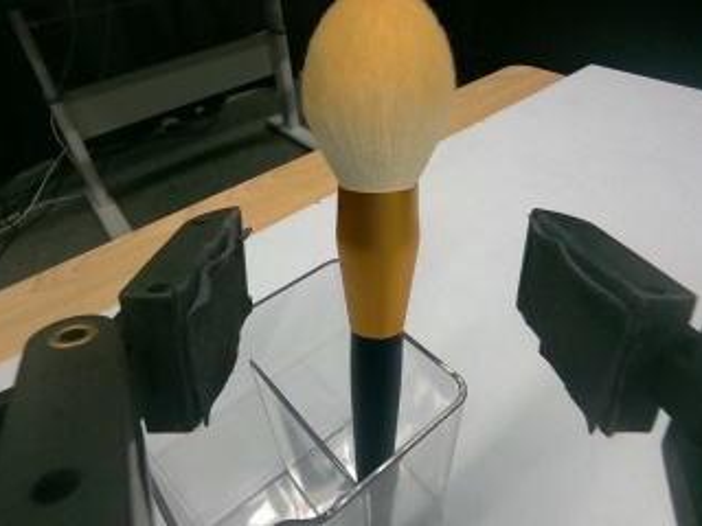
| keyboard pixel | not in the image |
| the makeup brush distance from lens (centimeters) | 12.6 |
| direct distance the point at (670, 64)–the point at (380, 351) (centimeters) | 109.1 |
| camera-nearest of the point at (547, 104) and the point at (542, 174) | point at (542, 174) |
